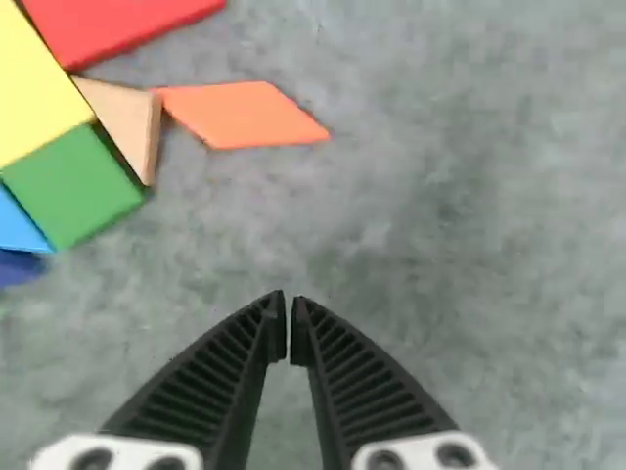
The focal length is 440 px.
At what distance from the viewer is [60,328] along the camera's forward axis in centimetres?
16.9

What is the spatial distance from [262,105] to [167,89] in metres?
0.038

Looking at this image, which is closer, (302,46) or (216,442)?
(216,442)

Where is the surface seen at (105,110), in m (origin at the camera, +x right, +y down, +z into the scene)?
(-0.077, -0.045, 0.170)

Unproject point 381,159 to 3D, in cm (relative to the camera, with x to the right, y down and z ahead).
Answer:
(3.4, -3.2, 20.2)

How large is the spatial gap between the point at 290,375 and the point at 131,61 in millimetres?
144

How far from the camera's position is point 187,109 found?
0.178 m

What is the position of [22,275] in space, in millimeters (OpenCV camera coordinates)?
(-104, 17, 163)

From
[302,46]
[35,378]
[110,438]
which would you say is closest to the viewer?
[110,438]

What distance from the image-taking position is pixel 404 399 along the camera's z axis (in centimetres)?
9.0

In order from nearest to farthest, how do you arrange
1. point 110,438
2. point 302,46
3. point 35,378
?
point 110,438 < point 35,378 < point 302,46

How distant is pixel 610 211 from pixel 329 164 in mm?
149

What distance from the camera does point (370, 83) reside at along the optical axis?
0.203 meters

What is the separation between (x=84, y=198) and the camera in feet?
0.539

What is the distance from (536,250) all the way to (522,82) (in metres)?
0.082

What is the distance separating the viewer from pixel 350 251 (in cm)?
19.6

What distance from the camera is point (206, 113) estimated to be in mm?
179

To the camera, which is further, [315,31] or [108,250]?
[315,31]

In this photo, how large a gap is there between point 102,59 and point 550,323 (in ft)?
0.762

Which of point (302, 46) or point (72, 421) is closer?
point (72, 421)

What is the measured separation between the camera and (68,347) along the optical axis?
0.170 metres

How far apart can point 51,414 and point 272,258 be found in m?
0.101

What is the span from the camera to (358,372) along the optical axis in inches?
3.77
